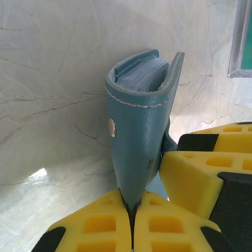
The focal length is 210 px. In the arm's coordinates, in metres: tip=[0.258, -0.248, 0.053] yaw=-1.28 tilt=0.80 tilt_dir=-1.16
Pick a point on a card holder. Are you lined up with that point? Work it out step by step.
Card holder: pixel (139, 131)
Going straight down, the gripper lands at: (85, 172)
Gap right in the picture ~ -0.006 m (as if seen from straight overhead; perspective puts the point's pixel right of the landing spot)
Gap up in the picture ~ 0.040 m
Picture right, in the arm's axes = (cos(yaw), sin(yaw)) = (cos(-1.28), sin(-1.28)) = (0.287, -0.958)
Picture up, in the arm's axes = (-sin(yaw), cos(yaw)) = (0.958, 0.287)
Move = gap right * picture right + gap up * picture up = -0.006 * (0.287, -0.958) + 0.040 * (0.958, 0.287) = (0.037, 0.017) m
New position = tip + move = (0.258, -0.248) + (0.037, 0.017) = (0.295, -0.231) m
Length of the move = sqrt(0.037**2 + 0.017**2) = 0.041 m
Lined up (within 0.02 m)? 0.041 >= 0.02, so no
